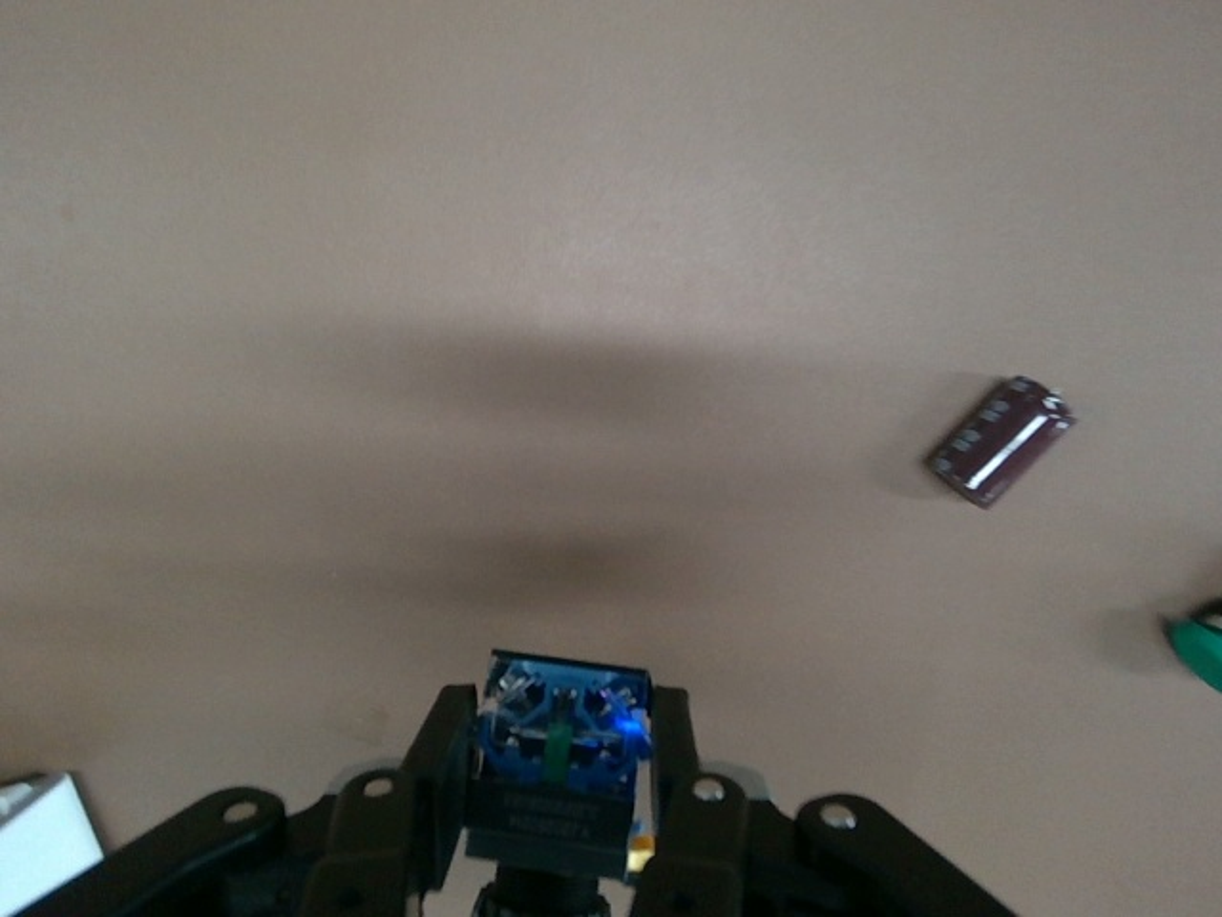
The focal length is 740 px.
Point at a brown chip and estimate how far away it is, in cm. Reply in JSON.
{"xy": [1001, 440], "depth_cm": 29.9}
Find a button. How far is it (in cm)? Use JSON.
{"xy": [558, 711], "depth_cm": 15.0}
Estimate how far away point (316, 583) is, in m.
0.343
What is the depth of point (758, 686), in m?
0.348
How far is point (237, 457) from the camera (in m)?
0.332
